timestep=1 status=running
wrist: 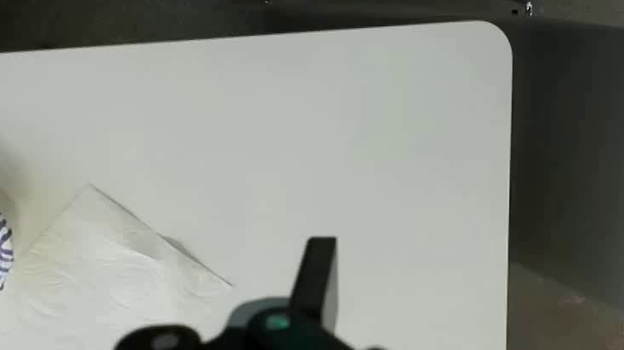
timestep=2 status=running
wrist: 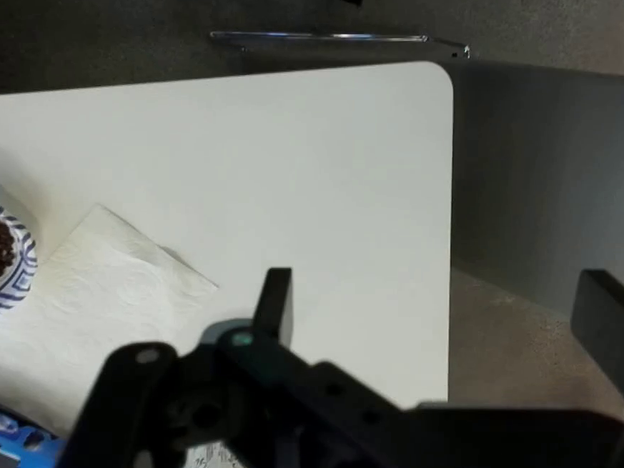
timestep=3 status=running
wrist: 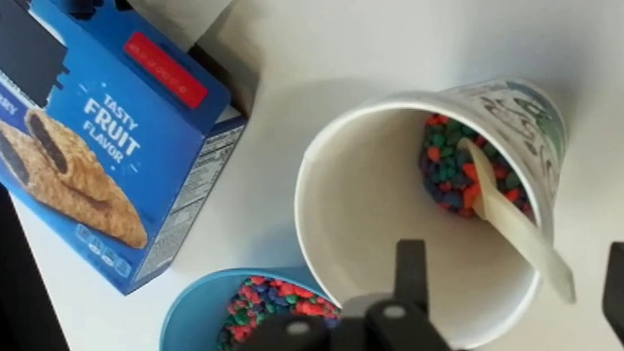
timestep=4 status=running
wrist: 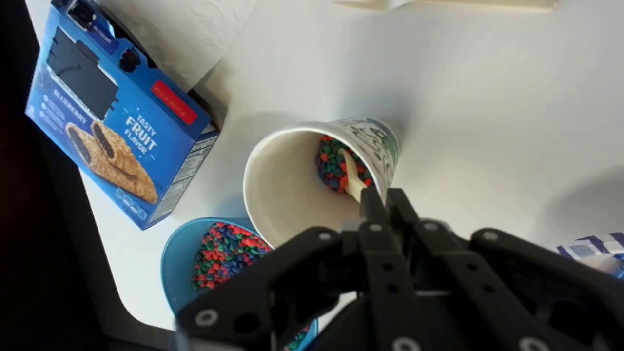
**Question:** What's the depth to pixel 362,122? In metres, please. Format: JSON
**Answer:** {"answer_m": 0.26}

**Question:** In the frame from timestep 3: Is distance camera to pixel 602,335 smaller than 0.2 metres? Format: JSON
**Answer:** {"answer": false}

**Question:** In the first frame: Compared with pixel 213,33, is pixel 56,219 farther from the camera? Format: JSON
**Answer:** {"answer": false}

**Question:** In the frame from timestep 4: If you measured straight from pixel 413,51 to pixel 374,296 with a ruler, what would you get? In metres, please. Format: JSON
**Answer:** {"answer_m": 0.24}

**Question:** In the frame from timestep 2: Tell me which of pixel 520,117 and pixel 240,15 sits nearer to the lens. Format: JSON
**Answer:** {"answer": "pixel 520,117"}

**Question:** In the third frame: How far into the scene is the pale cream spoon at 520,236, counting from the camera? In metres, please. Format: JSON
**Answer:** {"answer_m": 0.18}

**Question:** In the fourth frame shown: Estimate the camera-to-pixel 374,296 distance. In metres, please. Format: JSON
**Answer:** {"answer_m": 0.09}

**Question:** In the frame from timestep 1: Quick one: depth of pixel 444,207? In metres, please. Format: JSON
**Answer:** {"answer_m": 0.72}

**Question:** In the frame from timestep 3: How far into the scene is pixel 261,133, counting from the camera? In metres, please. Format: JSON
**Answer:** {"answer_m": 0.37}

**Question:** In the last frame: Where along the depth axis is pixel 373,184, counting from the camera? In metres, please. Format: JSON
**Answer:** {"answer_m": 0.28}

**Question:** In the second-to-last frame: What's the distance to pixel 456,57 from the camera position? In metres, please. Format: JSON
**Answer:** {"answer_m": 0.30}

